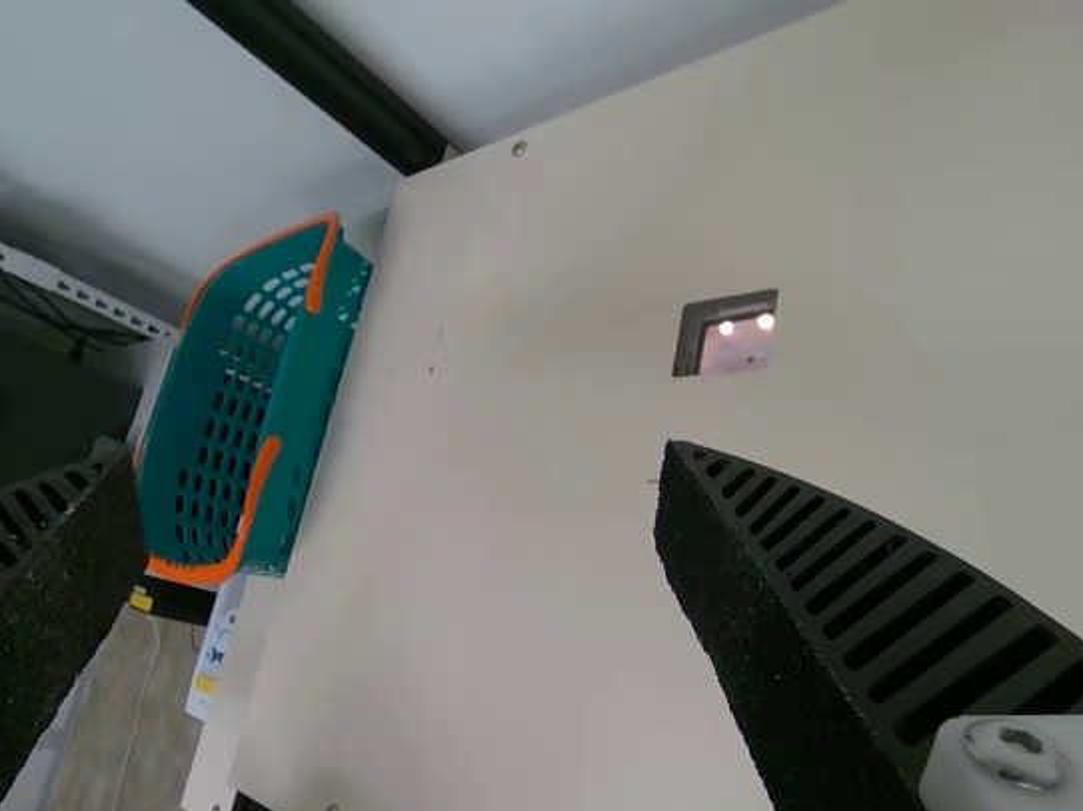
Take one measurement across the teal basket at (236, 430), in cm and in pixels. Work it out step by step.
Real span ~ 39.5 cm
Opposite edges: (193, 584), (294, 229)
Span in pixels = sqrt((294 - 193)**2 + (584 - 229)**2) = 369 px
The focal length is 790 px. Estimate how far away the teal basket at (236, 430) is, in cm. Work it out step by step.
Distance = focal length * real span / span in pixels = 790 * 39.5 / 369 = 84.6 cm
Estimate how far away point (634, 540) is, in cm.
47.4
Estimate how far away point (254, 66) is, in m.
0.79
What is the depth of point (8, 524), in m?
0.09
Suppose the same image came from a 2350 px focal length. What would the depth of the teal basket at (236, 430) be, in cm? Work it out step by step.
Distance = focal length * real span / span in pixels = 2350 * 39.5 / 369 = 251.6 cm
